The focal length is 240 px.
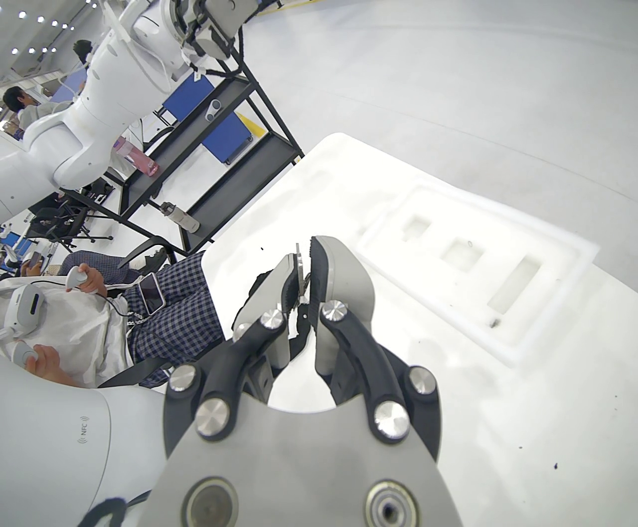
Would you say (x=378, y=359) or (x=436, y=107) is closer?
(x=378, y=359)

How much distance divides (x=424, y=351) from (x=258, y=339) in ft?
1.242

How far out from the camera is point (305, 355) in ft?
1.521

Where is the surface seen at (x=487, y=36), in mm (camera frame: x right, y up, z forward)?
(1172, 1447, 1424)

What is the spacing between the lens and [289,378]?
457 millimetres

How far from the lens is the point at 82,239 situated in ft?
10.076

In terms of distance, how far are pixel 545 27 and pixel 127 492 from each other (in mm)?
2610

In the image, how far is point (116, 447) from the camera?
326mm

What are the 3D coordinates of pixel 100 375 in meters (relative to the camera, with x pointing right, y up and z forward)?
(-0.677, -0.390, 0.715)

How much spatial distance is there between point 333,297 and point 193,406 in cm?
5.8

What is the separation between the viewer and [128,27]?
28.3 centimetres

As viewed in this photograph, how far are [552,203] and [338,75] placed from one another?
6.387 ft

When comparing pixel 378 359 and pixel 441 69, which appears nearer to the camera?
pixel 378 359

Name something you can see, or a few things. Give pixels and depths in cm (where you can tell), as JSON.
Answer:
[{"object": "key", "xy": [299, 259]}, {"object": "white foam tray", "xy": [499, 264], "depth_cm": 35.0}, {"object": "black shelf rack", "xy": [256, 167], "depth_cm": 126.7}]

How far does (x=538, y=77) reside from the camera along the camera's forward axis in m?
1.120

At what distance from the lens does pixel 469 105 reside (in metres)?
1.253

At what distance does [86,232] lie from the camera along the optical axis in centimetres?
306.5

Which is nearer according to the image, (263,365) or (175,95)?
(263,365)
